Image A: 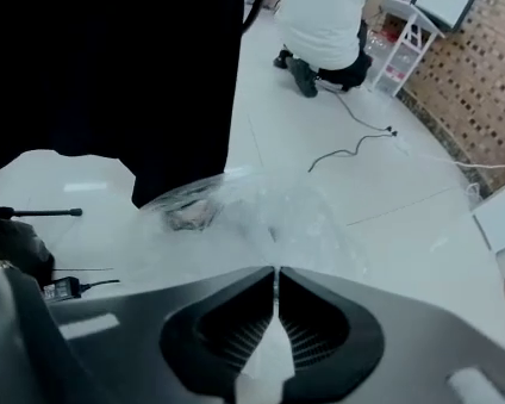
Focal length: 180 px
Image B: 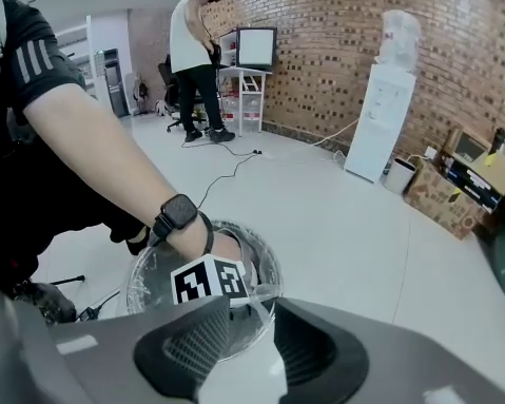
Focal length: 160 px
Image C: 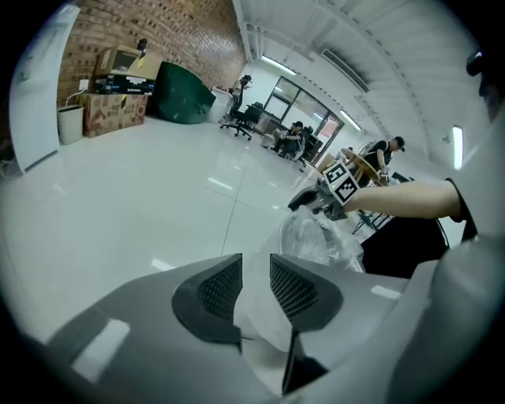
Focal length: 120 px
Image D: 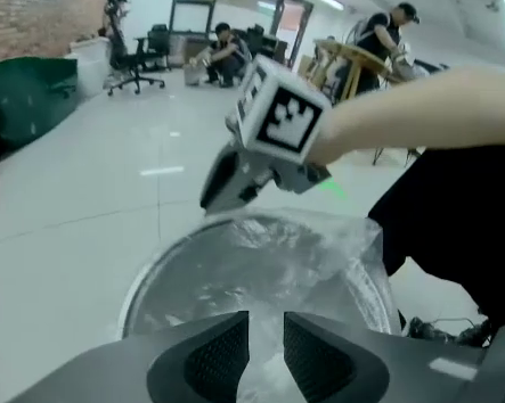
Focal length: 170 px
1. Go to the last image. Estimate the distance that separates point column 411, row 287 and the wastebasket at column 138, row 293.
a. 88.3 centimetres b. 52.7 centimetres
a
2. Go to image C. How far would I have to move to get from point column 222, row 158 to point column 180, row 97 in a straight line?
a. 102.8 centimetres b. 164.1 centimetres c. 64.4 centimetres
a
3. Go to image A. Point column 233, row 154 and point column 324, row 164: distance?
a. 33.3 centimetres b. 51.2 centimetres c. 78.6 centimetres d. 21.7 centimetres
a
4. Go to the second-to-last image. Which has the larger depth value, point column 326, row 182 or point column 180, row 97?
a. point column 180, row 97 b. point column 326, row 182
a
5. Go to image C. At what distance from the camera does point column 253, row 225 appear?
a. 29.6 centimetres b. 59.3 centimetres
b
